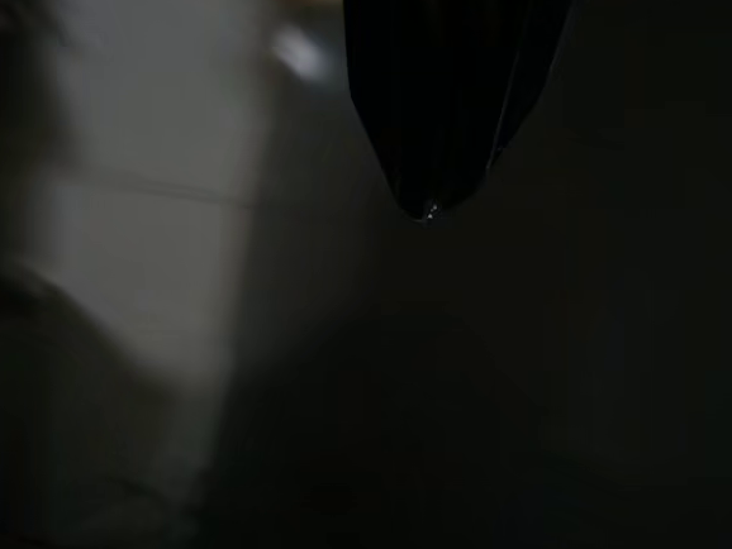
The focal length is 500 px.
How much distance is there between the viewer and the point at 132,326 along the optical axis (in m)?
0.85

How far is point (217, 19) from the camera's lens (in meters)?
0.83

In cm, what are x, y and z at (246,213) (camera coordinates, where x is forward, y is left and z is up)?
(86.1, 20.3, 10.4)

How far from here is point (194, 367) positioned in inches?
34.76

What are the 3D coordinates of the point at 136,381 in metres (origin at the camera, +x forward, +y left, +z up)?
(0.861, 0.391, -0.182)

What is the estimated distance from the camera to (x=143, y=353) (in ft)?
2.81

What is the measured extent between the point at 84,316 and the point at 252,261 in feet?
0.94

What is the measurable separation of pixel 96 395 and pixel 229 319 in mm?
248

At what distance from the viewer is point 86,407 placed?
840 millimetres

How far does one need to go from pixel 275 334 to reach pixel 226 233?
0.19 metres

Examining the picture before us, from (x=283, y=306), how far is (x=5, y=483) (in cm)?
50.9

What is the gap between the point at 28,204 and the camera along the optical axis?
0.82m

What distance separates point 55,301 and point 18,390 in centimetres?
14.7

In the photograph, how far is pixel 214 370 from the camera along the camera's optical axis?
88.7 cm

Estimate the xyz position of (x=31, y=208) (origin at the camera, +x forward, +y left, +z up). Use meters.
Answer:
(0.818, 0.539, 0.107)

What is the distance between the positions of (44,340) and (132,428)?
0.20m

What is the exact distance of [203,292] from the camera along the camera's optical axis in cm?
86.7

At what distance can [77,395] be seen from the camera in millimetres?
834
